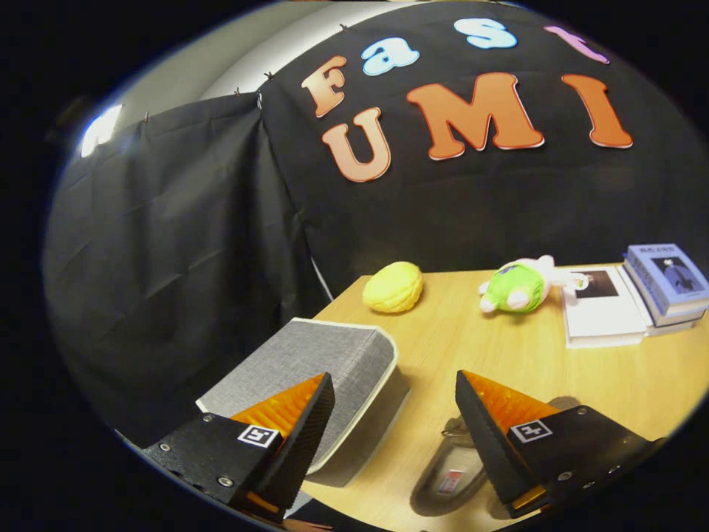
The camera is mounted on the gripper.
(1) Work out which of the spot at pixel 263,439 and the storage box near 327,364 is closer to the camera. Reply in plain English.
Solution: Of the spot at pixel 263,439 and the storage box near 327,364, the camera is closer to the spot at pixel 263,439.
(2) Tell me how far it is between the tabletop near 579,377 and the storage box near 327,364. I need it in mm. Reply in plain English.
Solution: A straight line from the tabletop near 579,377 to the storage box near 327,364 would be 376 millimeters long.
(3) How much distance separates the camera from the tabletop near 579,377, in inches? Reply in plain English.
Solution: Seen from the camera, the tabletop near 579,377 lies at a depth of 8 inches.
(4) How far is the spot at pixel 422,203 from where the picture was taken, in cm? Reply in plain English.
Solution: The camera is separated from the spot at pixel 422,203 by 74 centimeters.
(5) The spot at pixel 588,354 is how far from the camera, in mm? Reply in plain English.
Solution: The estimated depth of the spot at pixel 588,354 from the camera is 228 millimeters.
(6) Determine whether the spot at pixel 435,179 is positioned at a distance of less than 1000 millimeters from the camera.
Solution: yes
